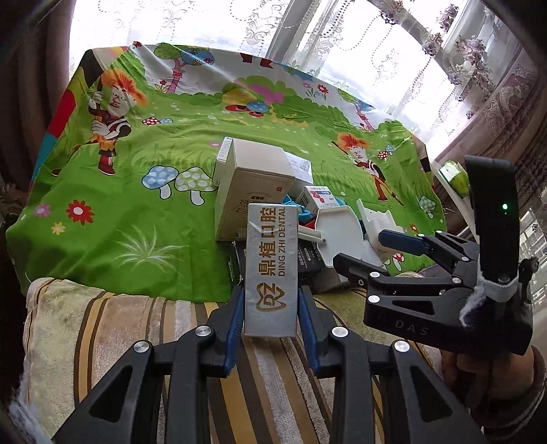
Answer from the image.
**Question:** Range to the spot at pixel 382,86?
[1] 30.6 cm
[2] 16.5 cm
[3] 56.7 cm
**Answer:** [3]

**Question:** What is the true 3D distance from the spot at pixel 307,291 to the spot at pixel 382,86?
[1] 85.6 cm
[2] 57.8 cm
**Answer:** [1]

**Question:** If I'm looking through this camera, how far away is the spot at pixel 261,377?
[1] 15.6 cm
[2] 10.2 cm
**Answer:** [2]

